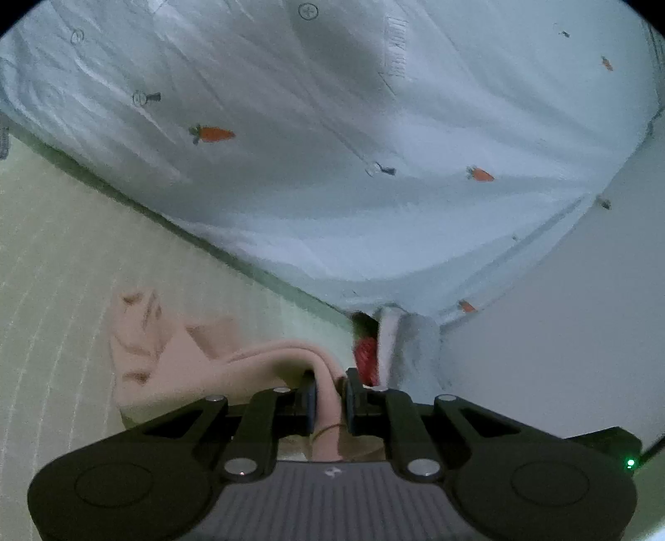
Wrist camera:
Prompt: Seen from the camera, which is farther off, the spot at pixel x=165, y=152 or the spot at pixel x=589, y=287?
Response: the spot at pixel x=589, y=287

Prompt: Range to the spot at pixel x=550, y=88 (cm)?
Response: 33.7 centimeters

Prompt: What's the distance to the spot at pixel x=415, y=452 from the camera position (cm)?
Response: 6.3 centimeters

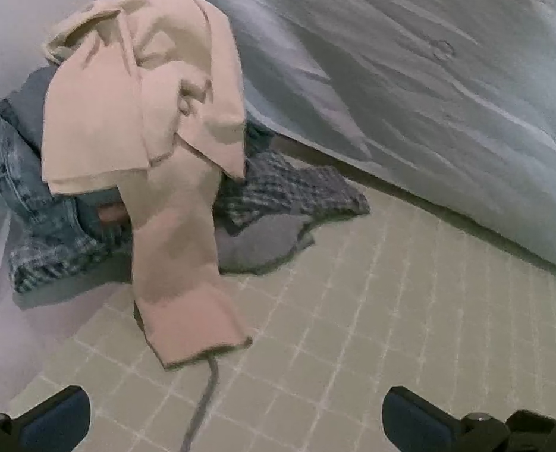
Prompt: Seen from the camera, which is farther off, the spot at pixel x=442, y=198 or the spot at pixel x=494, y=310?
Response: the spot at pixel x=442, y=198

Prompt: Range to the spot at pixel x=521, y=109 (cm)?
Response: 49.3 centimeters

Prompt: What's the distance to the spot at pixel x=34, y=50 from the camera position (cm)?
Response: 50.4 centimeters

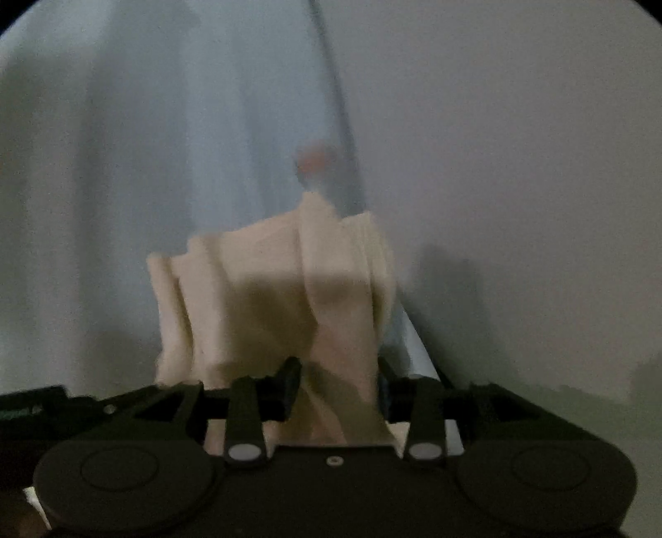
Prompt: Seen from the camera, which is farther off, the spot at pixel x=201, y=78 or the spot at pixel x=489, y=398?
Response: the spot at pixel x=201, y=78

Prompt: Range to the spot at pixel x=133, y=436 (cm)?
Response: 5.2 centimeters

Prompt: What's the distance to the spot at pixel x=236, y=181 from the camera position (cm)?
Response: 34.0 centimeters

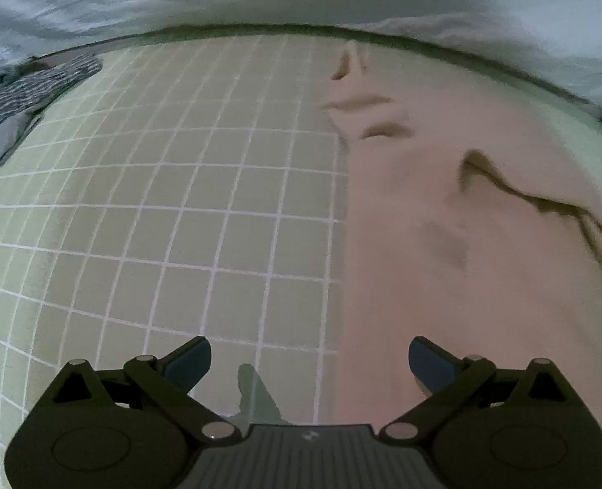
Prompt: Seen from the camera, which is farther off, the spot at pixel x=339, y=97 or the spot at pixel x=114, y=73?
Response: the spot at pixel x=114, y=73

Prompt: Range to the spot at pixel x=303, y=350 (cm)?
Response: 19.9 centimeters

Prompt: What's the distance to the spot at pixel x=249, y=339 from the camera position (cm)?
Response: 20.1 centimeters

